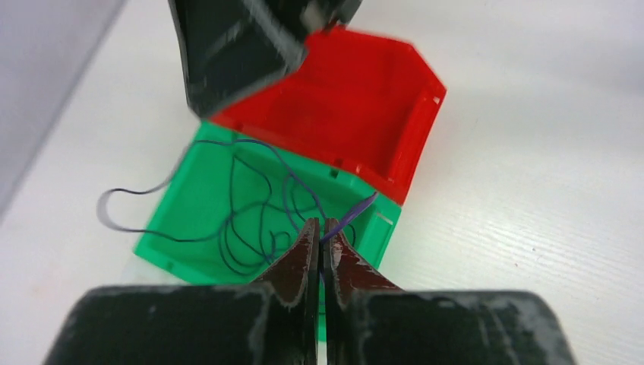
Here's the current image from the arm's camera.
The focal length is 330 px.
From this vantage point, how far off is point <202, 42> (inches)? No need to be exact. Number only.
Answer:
6
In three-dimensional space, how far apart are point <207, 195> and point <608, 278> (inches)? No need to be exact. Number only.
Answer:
14
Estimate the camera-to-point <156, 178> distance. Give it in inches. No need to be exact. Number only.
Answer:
14
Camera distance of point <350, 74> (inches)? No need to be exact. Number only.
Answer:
13
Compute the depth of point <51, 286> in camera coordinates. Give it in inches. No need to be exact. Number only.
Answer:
13
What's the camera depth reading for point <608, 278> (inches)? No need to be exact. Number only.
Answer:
11
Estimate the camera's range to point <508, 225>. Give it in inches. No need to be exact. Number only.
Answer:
12
